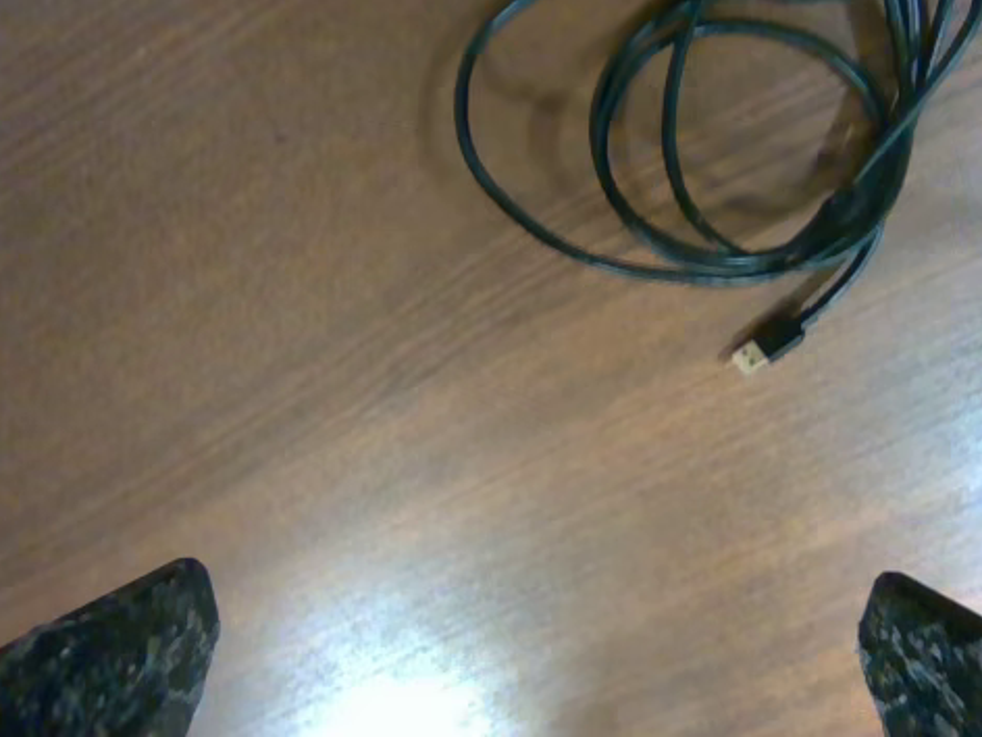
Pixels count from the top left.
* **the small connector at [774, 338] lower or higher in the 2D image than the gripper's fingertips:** higher
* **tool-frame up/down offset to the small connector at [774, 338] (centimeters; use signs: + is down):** 5.4
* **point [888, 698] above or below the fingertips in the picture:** below
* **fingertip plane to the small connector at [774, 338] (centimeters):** 21.2
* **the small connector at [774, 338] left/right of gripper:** right
